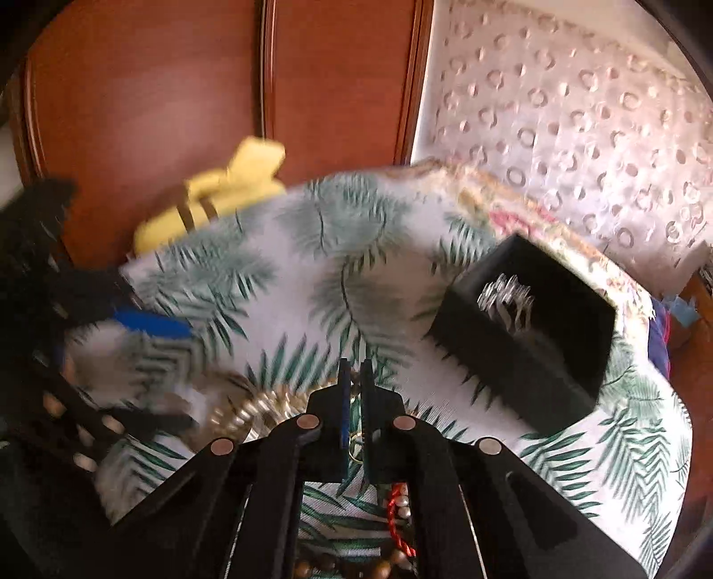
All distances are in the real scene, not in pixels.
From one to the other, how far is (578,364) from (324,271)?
245mm

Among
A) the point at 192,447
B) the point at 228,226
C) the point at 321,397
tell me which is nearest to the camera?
the point at 321,397

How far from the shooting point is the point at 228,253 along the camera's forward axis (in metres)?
0.26

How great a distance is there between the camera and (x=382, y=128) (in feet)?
3.39

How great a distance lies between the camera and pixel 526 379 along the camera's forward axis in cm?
14.1

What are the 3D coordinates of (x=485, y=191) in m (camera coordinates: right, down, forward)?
(0.597, -0.502, 1.089)

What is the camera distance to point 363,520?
0.382ft

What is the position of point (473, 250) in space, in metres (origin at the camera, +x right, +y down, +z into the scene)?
(0.133, -0.056, 0.287)

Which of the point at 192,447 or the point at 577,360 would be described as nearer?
the point at 192,447

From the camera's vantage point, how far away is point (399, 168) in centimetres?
109.4

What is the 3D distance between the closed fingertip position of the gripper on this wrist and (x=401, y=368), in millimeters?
66

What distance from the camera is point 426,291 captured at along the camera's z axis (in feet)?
0.78

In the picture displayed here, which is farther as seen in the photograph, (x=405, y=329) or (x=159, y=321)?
(x=405, y=329)

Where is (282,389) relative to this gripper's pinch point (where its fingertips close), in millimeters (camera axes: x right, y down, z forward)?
(-49, 22, 41)

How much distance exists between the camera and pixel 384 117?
996 millimetres

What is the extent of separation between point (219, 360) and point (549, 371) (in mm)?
217

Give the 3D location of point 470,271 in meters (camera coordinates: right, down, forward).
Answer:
(0.079, -0.020, 0.176)

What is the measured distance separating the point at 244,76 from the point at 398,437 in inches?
35.48

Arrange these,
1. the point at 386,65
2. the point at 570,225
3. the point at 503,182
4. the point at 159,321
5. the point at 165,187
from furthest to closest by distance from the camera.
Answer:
1. the point at 503,182
2. the point at 570,225
3. the point at 386,65
4. the point at 165,187
5. the point at 159,321

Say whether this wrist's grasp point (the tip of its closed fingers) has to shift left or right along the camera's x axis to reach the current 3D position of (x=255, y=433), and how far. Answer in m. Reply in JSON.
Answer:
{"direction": "left", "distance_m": 0.061}

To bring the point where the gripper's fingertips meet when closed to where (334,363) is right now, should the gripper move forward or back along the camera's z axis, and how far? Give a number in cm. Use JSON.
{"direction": "forward", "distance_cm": 5.8}

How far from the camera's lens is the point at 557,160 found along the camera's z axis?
1286 millimetres

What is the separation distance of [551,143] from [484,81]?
0.65 metres

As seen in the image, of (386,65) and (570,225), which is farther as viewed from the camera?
(570,225)

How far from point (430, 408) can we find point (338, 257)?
0.16m

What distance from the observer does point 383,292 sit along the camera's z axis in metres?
0.23

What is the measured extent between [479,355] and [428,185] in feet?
3.18
